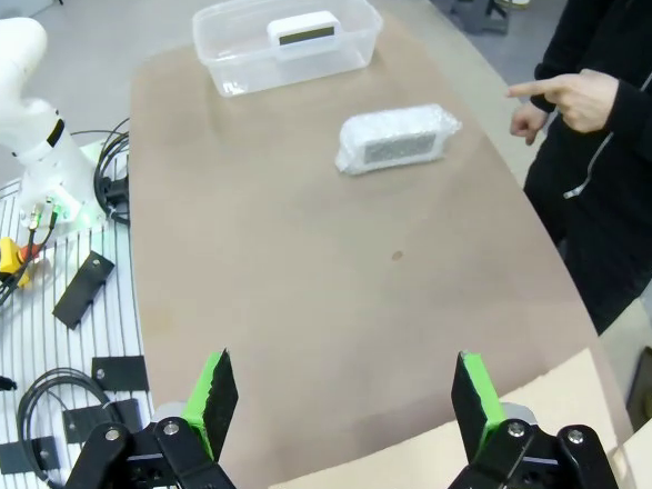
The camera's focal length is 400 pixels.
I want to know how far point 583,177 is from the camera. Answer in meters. 0.57 meters.
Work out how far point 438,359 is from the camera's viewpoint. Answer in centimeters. 47 centimeters.
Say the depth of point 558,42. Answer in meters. 0.56 meters.
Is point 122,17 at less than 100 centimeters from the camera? No.
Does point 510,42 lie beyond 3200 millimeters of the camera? No.
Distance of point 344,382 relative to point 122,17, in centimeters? 317 centimeters.
